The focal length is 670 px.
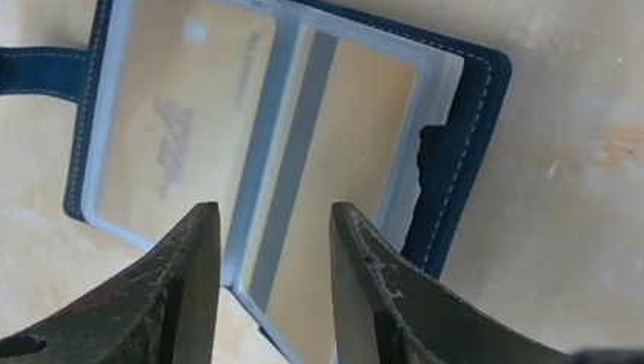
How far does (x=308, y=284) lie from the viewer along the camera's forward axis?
18.6 cm

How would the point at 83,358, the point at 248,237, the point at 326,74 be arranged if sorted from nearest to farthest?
the point at 83,358
the point at 326,74
the point at 248,237

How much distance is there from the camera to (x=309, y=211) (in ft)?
0.62

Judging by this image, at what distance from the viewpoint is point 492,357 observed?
0.07 meters

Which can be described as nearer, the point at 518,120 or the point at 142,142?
the point at 518,120

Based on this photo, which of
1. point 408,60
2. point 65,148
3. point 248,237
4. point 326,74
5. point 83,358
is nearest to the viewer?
point 83,358

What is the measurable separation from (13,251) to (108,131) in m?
0.09

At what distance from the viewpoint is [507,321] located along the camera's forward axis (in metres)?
0.20

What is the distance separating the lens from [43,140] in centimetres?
25.9

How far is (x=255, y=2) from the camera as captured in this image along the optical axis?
0.20 meters

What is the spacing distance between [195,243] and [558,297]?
0.12 m

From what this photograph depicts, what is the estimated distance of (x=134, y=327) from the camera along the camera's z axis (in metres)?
0.08

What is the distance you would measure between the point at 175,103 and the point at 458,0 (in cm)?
9.6

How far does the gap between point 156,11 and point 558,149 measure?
0.435 ft

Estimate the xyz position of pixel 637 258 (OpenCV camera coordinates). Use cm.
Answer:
(8.4, 2.0, 18.4)

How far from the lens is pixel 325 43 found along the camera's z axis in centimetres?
18.5

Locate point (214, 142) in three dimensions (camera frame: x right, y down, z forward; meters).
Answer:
(-0.035, -0.013, 0.214)

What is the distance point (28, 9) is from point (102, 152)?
68mm

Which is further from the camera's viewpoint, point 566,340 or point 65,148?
point 65,148

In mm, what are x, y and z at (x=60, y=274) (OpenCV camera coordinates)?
(-106, 37, 269)

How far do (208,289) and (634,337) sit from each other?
0.414 feet

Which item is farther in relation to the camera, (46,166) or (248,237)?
(46,166)

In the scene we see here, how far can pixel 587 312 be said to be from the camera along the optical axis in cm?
19.1
